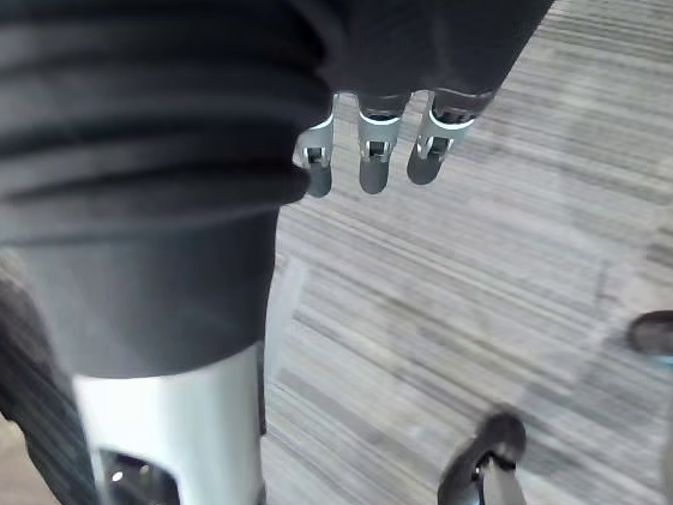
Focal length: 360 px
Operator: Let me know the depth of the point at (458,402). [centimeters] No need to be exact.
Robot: 55
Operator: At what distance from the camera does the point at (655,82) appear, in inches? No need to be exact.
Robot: 18
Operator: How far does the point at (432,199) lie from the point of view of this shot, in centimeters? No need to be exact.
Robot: 57
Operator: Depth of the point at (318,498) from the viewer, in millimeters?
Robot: 654
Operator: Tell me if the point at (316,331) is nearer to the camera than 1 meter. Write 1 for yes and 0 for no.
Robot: 1
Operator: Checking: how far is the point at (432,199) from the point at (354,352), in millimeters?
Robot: 285
